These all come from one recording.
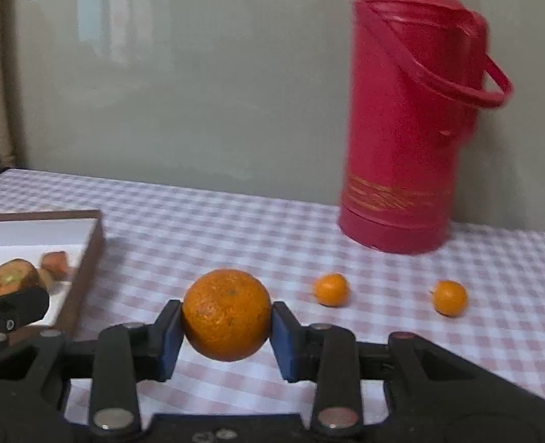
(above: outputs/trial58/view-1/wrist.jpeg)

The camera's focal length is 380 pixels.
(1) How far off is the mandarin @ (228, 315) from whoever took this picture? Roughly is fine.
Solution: 13 cm or so.
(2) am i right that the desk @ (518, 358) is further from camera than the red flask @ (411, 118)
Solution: no
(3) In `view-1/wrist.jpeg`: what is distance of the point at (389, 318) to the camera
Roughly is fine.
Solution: It's roughly 33 cm from the lens.
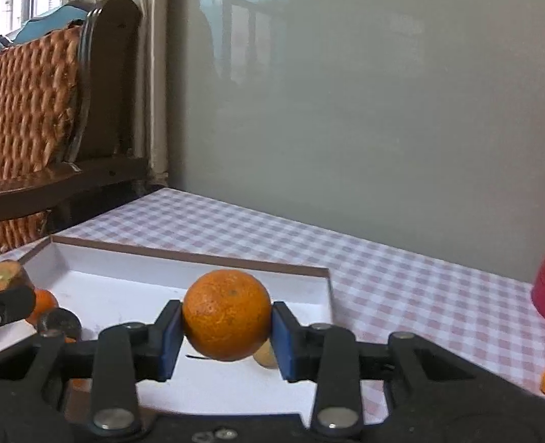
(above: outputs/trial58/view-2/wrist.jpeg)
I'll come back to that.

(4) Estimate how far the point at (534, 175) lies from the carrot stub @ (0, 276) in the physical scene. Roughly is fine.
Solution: About 62 cm, straight-line.
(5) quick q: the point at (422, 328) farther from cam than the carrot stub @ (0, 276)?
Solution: yes
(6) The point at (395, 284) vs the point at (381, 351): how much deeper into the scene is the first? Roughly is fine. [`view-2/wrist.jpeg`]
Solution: About 37 cm further away.
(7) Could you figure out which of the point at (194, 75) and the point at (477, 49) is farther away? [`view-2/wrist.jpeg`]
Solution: The point at (194, 75), by depth.
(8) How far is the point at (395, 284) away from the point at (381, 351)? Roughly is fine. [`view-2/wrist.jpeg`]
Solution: Close to 39 cm.
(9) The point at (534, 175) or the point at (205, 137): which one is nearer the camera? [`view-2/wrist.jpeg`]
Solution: The point at (534, 175), I think.
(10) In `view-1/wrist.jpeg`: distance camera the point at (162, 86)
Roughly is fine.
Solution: Roughly 59 cm from the viewpoint.
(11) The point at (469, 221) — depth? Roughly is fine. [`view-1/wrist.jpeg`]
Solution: I'd estimate 55 cm.
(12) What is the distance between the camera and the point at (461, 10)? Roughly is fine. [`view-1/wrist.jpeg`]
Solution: About 32 cm from the camera.
